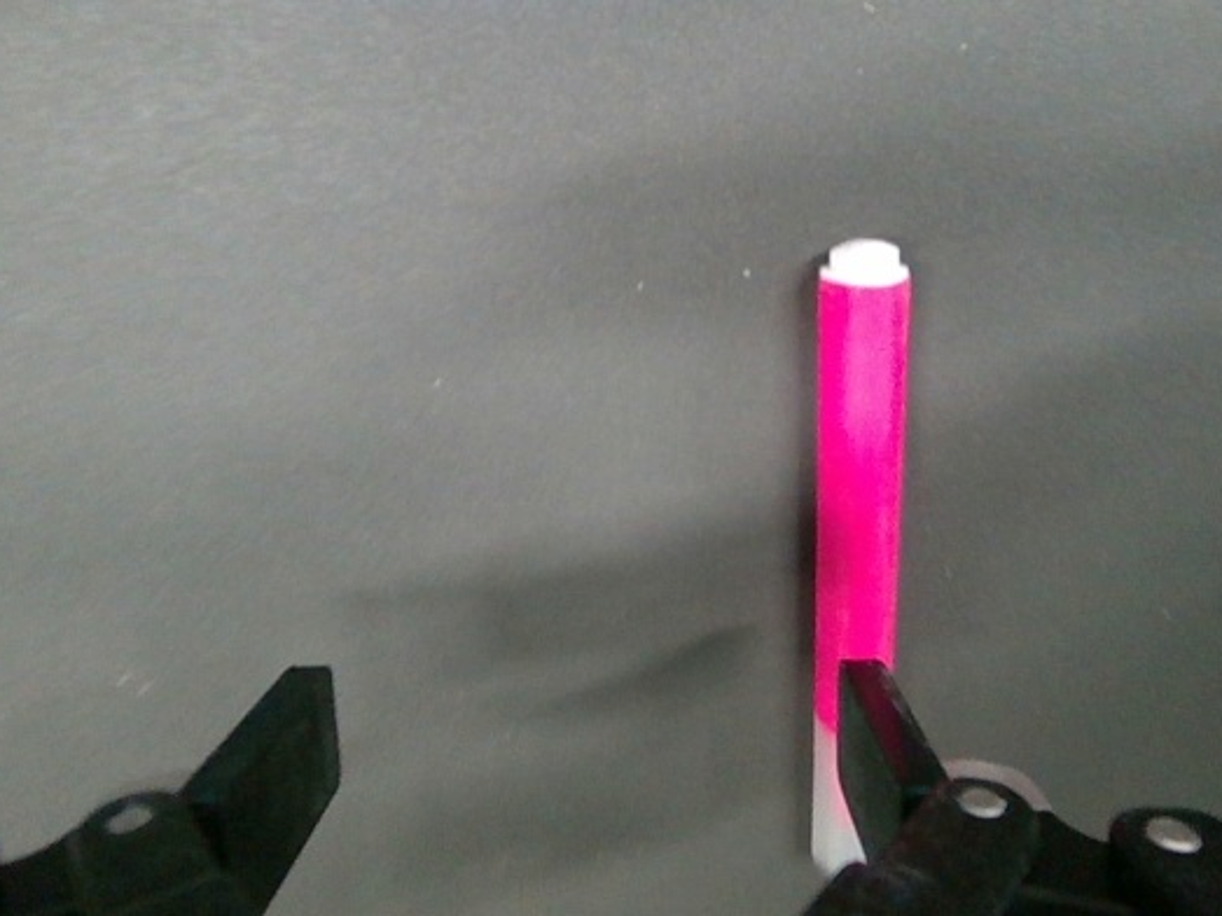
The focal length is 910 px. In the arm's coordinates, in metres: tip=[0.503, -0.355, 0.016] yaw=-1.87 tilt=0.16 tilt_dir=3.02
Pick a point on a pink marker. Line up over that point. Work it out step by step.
Pink marker: at (861, 515)
Going straight down, the gripper lands at: (593, 661)
Gap right in the picture: about 0.051 m
Gap up in the picture: about 0.035 m
Picture right, in the arm's axes = (cos(yaw), sin(yaw)) = (cos(-1.87), sin(-1.87)) = (-0.295, -0.956)
Picture up, in the arm's axes = (-sin(yaw), cos(yaw)) = (0.956, -0.295)
Move = gap right * picture right + gap up * picture up = 0.051 * (-0.295, -0.956) + 0.035 * (0.956, -0.295) = (0.018, -0.059) m
Goal = tip + move = (0.503, -0.355) + (0.018, -0.059) = (0.521, -0.414) m
Distance to move = sqrt(0.018^2 + (-0.059)^2) = 0.062 m
Lined up before moving (within 0.02 m)? 0.062 >= 0.02, so no
